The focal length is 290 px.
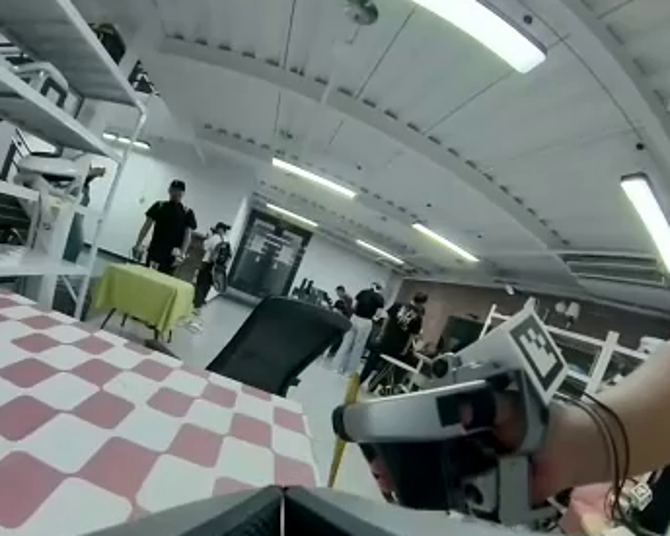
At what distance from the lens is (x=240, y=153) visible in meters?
4.459

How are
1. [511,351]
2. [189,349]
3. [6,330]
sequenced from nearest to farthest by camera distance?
[511,351]
[6,330]
[189,349]

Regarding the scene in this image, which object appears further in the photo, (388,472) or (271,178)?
(271,178)

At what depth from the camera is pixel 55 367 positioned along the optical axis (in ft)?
0.994

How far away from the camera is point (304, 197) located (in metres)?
4.651

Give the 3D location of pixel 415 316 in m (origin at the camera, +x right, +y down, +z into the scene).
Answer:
(1.103, 0.628, 4.002)

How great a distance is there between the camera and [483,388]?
189 mm

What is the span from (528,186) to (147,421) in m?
3.710

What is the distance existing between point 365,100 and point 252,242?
2.553 metres

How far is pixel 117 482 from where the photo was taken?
18.4 centimetres

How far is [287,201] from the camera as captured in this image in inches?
181.53

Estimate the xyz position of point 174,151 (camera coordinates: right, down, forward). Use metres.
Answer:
(-2.576, -2.102, 4.536)

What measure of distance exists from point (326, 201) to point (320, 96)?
2016 mm

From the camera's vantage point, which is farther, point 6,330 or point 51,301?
point 51,301

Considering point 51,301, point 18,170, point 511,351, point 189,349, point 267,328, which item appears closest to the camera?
point 511,351

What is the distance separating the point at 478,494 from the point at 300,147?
178.21 inches

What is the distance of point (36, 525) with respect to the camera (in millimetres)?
93

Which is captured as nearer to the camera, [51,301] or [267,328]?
[267,328]

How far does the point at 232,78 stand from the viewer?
299.3cm

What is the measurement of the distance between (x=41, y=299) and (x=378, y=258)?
441.9 cm

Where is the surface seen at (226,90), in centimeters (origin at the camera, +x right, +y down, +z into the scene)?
(-116.0, -215.7, 324.7)

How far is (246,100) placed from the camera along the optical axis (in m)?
3.380

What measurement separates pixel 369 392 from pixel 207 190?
4.053 metres
